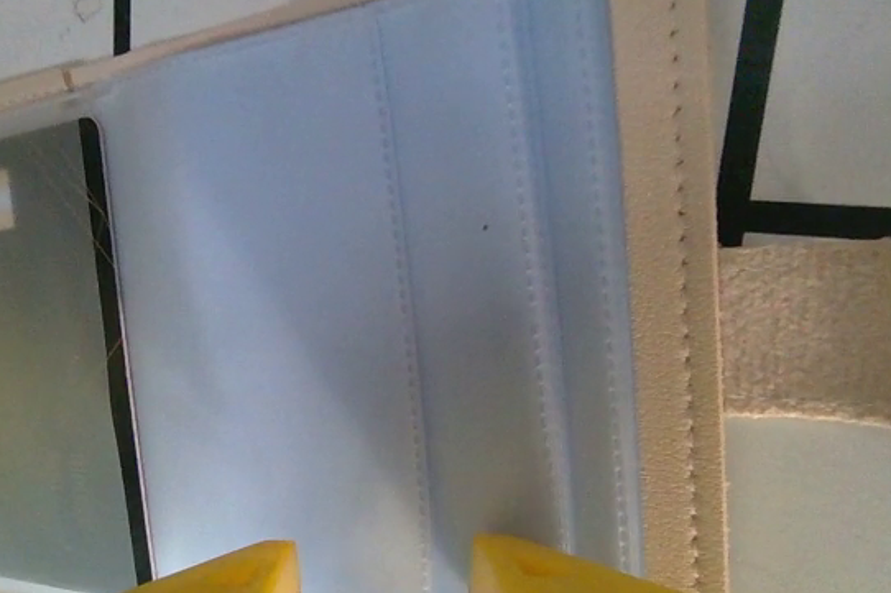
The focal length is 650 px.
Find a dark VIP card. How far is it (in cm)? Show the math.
Position in the image: (12, 211)
Edges: (2, 140), (55, 585)
Apparent size = √((55 - 2)² + (585 - 140)²) = 448 px
Physical size ≈ 8.8 cm
Distance from the camera = focal length · physical size / apparent size = 650 · 8.8 / 448 = 12.8 cm
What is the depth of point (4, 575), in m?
0.139
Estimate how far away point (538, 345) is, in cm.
8.6
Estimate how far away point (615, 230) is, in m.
0.083
